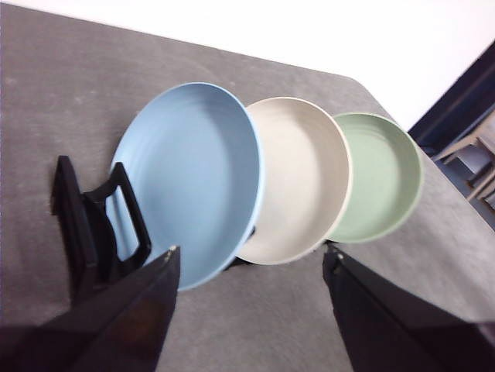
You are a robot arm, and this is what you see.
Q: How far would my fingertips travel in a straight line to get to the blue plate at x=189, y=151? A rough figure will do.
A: The gap is 0.27 m.
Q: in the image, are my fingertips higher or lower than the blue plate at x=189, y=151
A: The fingertips are lower in the image.
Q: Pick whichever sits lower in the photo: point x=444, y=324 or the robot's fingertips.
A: Point x=444, y=324 is lower in the photo.
